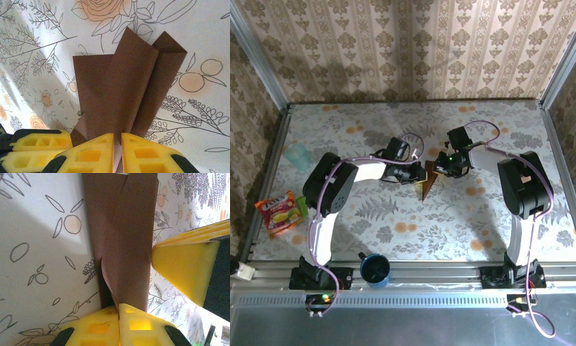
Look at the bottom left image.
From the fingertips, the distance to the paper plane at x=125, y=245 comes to 4.4 cm.
